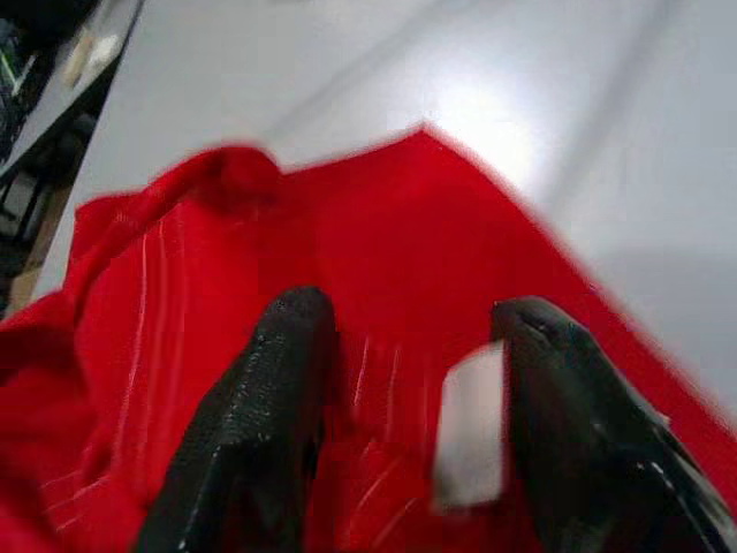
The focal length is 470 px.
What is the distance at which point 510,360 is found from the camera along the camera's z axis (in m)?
0.077

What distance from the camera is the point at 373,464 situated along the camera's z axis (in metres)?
0.087

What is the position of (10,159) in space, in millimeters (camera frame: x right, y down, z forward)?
(-843, -286, 1077)

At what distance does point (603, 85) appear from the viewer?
15.3cm

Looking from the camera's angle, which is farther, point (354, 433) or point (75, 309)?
point (75, 309)

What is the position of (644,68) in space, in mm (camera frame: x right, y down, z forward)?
(88, -68, 147)

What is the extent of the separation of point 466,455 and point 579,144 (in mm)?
117

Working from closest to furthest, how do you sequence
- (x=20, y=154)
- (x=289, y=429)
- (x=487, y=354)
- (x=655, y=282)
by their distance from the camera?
1. (x=289, y=429)
2. (x=487, y=354)
3. (x=655, y=282)
4. (x=20, y=154)

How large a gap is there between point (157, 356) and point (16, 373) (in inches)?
2.52

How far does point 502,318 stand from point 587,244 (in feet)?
0.230

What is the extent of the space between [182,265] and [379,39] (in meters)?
0.176

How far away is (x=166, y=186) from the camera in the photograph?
0.152 m

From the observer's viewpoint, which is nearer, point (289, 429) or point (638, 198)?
point (289, 429)

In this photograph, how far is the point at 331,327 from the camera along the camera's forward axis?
0.086 m

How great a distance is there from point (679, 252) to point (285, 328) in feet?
0.354

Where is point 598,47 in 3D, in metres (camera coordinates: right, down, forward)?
(0.079, -0.081, 0.159)

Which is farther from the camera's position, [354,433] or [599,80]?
[599,80]

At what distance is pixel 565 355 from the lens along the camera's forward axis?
68 mm

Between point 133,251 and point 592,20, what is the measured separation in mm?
177

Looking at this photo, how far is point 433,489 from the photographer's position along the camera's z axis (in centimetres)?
8.2

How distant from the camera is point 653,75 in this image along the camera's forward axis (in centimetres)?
14.4

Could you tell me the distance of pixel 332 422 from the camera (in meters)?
0.091

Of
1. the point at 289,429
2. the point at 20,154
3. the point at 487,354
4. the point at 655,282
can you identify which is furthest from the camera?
the point at 20,154
